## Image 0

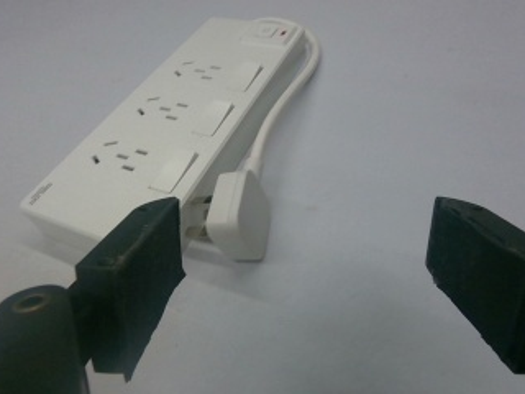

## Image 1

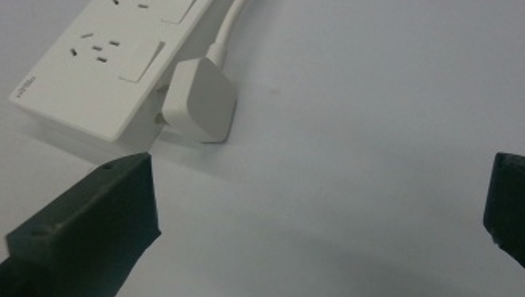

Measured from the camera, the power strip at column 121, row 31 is 21.4 centimeters away.
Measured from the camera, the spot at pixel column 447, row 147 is 16.0 centimeters away.
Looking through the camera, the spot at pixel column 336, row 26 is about 21.0 centimeters away.
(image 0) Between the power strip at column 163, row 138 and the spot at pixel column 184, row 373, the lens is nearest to the spot at pixel column 184, row 373.
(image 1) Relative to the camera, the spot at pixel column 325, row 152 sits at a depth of 17.4 centimeters.
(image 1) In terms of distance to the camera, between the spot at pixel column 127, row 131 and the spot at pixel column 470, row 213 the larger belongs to the spot at pixel column 127, row 131.
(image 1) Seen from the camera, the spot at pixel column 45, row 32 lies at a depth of 27.4 centimeters.
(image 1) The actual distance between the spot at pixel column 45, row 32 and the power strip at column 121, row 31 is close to 10.2 centimeters.
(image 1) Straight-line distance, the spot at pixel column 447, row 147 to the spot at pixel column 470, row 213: 3.2 centimeters.
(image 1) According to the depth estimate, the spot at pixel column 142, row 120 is 18.9 centimeters from the camera.
